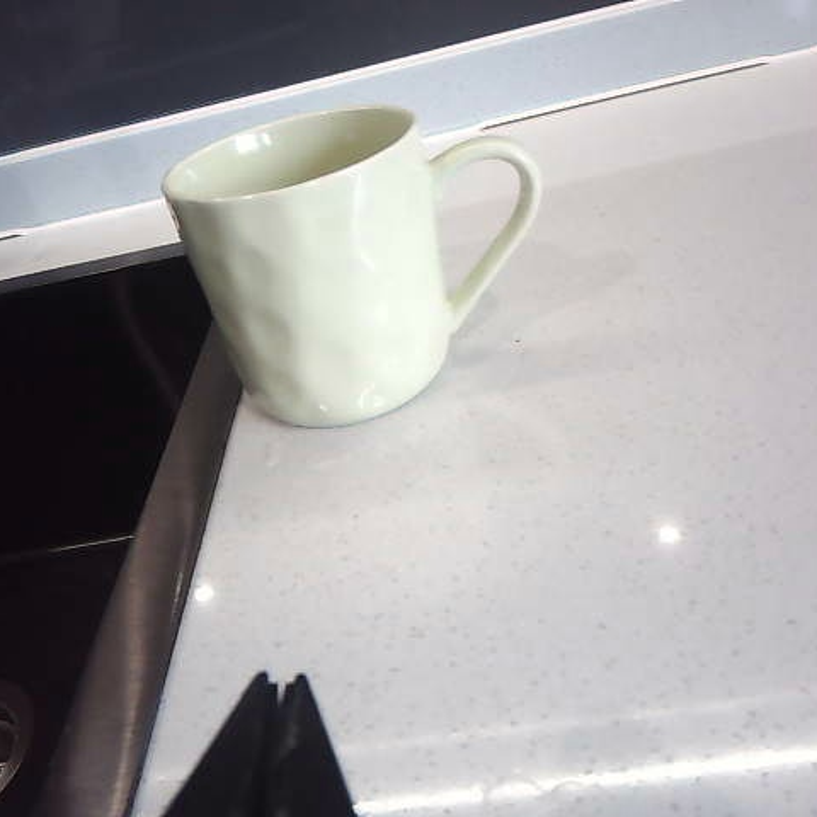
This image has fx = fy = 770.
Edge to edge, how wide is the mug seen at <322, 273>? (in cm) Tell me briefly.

Edge to edge, the mug seen at <322, 273> spans 12.3 cm.

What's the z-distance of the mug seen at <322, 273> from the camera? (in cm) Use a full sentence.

From the viewpoint of this photo, the mug seen at <322, 273> is 24.7 cm away.

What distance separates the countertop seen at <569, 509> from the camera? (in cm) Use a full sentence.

From the viewpoint of this photo, the countertop seen at <569, 509> is 22.4 cm away.

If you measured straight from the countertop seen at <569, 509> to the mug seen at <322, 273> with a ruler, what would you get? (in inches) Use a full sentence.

Measured point to point, the countertop seen at <569, 509> and the mug seen at <322, 273> are 4.1 in apart.

